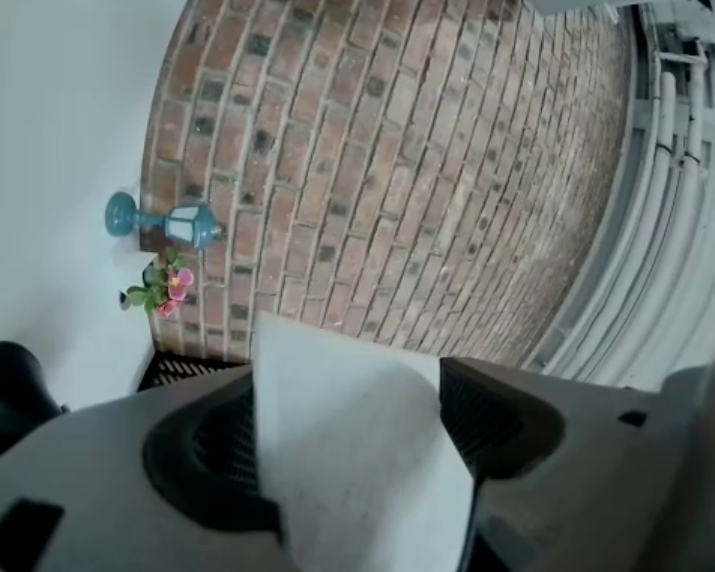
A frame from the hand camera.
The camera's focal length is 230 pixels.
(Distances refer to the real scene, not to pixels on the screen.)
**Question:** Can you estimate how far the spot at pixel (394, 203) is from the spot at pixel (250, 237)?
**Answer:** 31.7 centimetres.

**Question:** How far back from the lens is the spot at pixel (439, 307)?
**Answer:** 69.1 centimetres.

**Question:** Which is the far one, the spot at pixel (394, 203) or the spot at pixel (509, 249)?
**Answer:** The spot at pixel (509, 249).

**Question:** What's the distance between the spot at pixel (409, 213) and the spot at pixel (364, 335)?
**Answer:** 36.2 centimetres.

